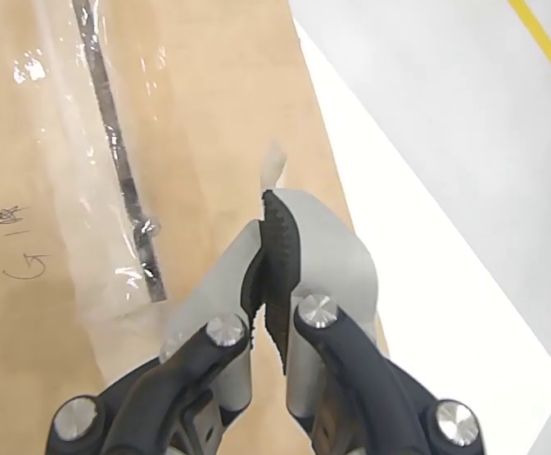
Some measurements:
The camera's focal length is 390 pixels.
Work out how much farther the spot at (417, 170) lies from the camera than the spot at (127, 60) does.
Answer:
0.995 m
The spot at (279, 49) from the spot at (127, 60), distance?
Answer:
0.087 m
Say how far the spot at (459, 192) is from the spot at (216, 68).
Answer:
1.214 m
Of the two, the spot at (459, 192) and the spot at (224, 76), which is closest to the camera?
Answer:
The spot at (224, 76)
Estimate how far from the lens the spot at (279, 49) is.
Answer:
0.230 m
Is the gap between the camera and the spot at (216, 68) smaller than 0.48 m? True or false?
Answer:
True
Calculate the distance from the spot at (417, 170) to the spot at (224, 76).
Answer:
1.086 m
